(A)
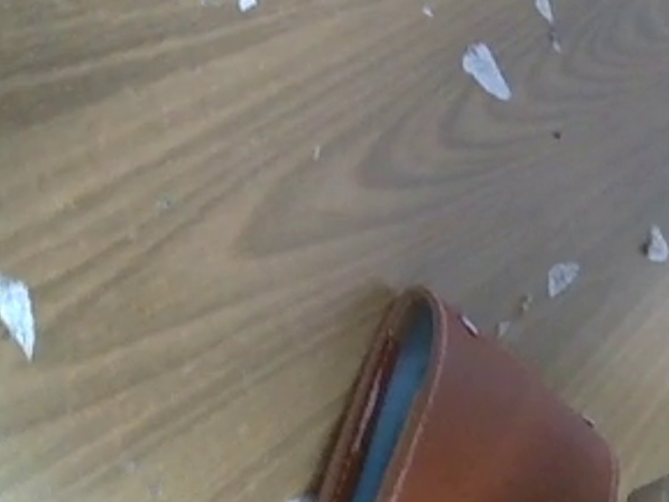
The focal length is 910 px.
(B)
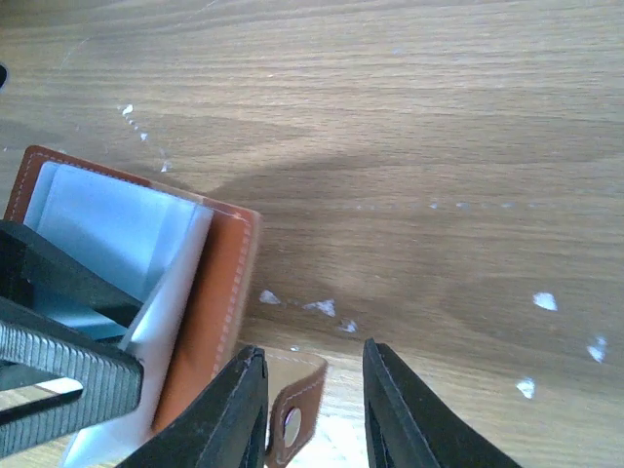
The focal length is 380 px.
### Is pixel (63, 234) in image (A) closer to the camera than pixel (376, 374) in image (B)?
no

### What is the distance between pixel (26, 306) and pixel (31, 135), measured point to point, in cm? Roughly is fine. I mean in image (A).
~3 centimetres

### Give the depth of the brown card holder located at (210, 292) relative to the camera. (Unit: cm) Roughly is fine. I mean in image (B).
~13 centimetres

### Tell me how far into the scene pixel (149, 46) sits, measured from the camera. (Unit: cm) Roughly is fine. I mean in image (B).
~19 centimetres

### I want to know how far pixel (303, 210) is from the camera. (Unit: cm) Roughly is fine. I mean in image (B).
~16 centimetres

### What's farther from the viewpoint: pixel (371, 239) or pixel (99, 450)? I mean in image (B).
pixel (371, 239)

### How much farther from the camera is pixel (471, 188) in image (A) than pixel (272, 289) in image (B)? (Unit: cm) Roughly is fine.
7 centimetres

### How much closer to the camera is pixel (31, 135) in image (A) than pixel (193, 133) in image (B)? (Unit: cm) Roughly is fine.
4 centimetres

